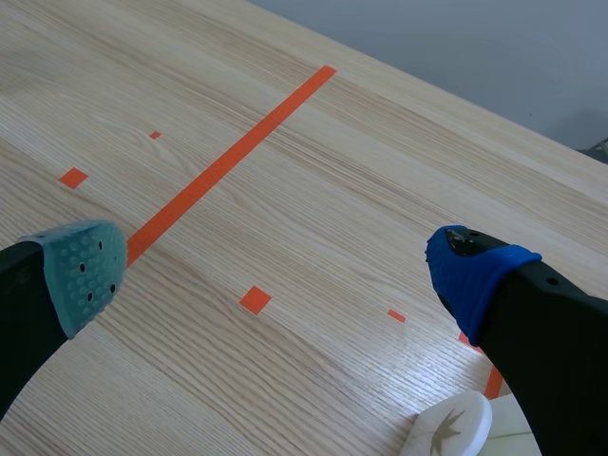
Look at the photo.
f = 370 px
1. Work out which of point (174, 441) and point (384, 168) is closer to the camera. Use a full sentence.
Of point (174, 441) and point (384, 168), the camera is closer to point (174, 441).
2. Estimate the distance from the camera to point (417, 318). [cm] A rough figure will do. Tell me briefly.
Looking through the camera, point (417, 318) is about 32 cm away.
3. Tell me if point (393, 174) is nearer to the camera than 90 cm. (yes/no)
yes
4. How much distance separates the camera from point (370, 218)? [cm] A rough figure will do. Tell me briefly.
The picture puts point (370, 218) at a depth of 37 cm.
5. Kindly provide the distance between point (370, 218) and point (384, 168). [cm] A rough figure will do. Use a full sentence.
In the real scene, point (370, 218) and point (384, 168) are separated by 7 cm, point to point.
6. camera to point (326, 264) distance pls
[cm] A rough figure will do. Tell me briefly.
The z-distance from the camera to point (326, 264) is 34 cm.
